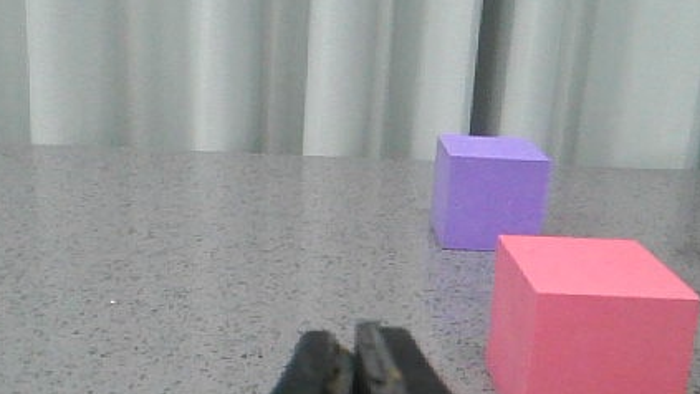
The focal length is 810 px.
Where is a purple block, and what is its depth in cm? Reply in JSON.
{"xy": [490, 177], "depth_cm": 49.0}
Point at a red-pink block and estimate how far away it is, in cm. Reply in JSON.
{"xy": [593, 325], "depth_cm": 29.3}
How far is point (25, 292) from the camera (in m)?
0.41
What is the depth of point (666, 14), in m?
0.72
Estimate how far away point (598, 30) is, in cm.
74.1
